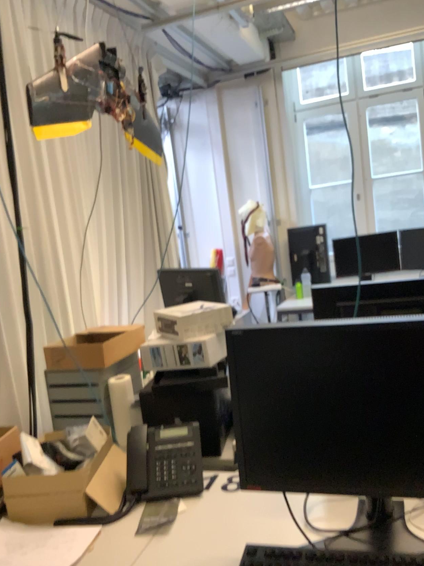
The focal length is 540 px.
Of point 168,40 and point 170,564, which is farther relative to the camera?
point 168,40

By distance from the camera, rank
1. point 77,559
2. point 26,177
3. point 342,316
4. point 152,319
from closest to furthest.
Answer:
point 77,559 → point 342,316 → point 152,319 → point 26,177

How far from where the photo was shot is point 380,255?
4.87 metres

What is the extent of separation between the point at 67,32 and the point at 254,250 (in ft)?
8.81

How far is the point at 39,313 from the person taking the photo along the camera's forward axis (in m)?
2.62

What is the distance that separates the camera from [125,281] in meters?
3.64

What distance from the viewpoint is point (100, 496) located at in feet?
4.85

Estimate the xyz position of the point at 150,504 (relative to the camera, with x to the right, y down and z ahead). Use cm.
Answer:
(-17, 60, 148)

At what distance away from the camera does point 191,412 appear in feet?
6.20

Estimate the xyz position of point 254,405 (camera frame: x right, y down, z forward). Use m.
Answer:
(0.09, 0.27, 1.18)

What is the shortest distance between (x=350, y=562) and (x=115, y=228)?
107 inches

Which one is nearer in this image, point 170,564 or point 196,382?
point 170,564

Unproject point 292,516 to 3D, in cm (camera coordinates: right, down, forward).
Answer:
(20, 57, 133)

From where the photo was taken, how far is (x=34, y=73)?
245cm

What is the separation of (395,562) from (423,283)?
0.95m

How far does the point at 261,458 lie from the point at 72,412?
118 centimetres

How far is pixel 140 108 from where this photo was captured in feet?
7.39

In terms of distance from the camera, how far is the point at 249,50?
4706 millimetres

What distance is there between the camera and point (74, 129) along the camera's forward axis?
71.7 inches

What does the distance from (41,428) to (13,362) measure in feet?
1.10

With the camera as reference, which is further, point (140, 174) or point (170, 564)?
point (140, 174)

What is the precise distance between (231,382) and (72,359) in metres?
1.06

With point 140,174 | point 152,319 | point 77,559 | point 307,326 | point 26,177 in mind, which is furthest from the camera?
point 140,174
